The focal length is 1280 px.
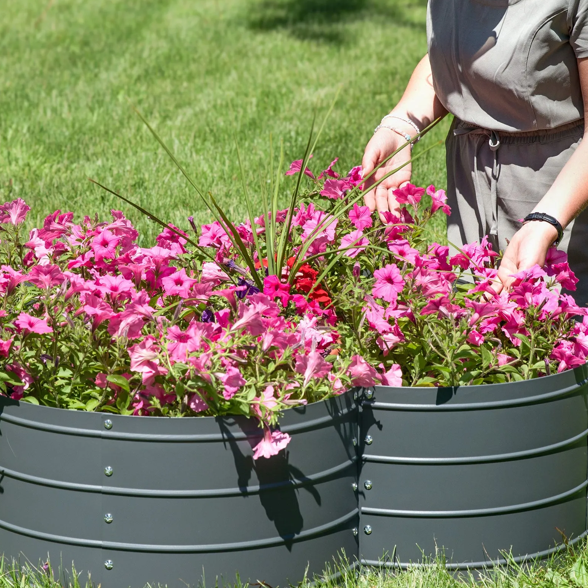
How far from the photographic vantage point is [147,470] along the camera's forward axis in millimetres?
2295

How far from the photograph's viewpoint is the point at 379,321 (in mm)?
2475

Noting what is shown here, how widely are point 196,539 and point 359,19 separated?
5.82m

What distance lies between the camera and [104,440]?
229cm

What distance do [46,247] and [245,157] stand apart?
233 centimetres

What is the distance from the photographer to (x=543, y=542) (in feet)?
8.54

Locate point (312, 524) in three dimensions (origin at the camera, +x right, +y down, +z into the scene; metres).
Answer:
(0.03, 0.43, 2.44)

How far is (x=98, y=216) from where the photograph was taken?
14.4ft

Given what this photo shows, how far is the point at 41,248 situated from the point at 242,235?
17.2 inches

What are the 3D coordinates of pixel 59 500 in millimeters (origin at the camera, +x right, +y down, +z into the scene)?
(-434, 382, 2374)

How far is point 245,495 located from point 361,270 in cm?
69

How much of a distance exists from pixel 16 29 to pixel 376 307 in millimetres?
5282

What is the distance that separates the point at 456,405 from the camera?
7.89ft

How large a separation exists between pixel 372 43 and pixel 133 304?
5010mm

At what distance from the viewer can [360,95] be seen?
6084 millimetres

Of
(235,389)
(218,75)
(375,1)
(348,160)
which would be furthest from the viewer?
(375,1)

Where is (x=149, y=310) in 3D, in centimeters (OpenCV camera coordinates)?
(-27, 3, 238)

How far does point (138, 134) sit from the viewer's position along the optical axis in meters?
5.39

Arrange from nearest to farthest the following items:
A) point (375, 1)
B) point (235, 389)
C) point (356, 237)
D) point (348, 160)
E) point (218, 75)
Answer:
point (235, 389), point (356, 237), point (348, 160), point (218, 75), point (375, 1)

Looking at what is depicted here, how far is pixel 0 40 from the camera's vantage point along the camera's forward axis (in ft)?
23.0

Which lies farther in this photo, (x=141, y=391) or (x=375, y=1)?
(x=375, y=1)

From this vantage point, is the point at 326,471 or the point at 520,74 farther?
the point at 520,74
